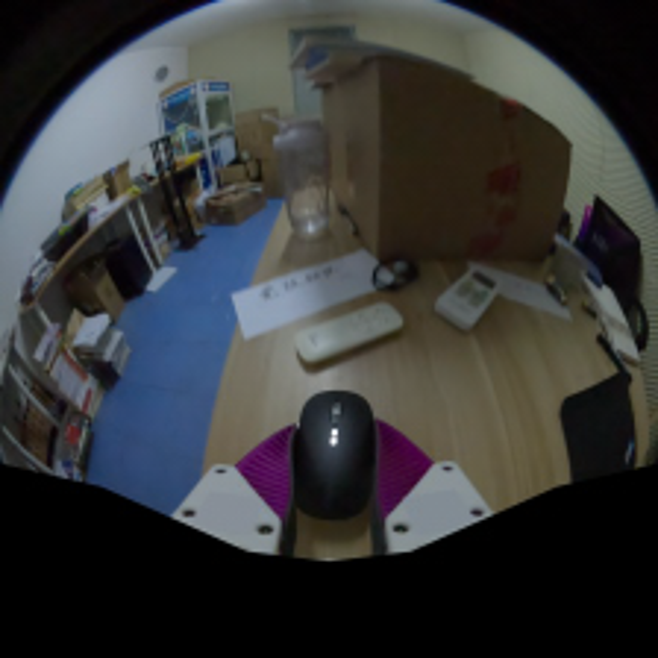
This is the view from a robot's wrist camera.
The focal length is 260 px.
> Depth-wise, the spot at pixel (424, 465) or the spot at pixel (136, 259): which comes first? Return JSON.
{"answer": "spot at pixel (424, 465)"}
> Between the spot at pixel (195, 445) and the spot at pixel (248, 160), what's closest to the camera? Return JSON.
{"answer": "spot at pixel (195, 445)"}
> Between the spot at pixel (139, 277) and the spot at pixel (462, 497), what's the distance? I need it in centimetres. Return JSON.
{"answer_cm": 217.3}
> How far away from the viewer does the spot at pixel (462, 497) sit? I need it in centimetres. Return JSON.
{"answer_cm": 6.9}
> Give the depth of the spot at pixel (415, 298) relative to the camera. I need it in centimetres. Return JSON.
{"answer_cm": 32.0}
> From this vantage point, how far off is the spot at pixel (139, 277)? I need it in centimetres. Return JSON.
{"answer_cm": 155.4}
